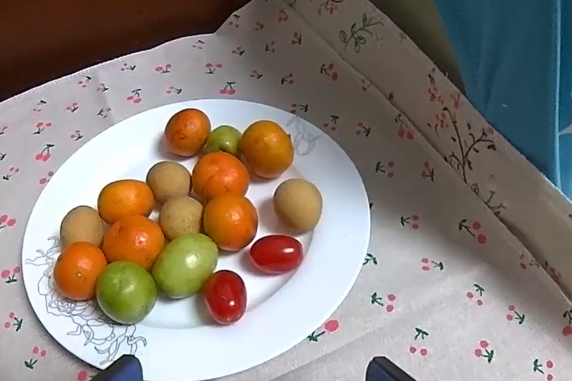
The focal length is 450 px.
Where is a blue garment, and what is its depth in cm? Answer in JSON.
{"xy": [548, 5], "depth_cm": 12.9}
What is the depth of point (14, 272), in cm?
25.2
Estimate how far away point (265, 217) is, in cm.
25.7
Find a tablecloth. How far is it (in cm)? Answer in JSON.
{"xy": [439, 275], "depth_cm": 22.9}
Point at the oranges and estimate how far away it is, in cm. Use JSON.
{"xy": [133, 242], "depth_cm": 22.2}
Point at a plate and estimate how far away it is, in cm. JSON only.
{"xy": [320, 298], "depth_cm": 21.6}
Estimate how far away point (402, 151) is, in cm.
26.6
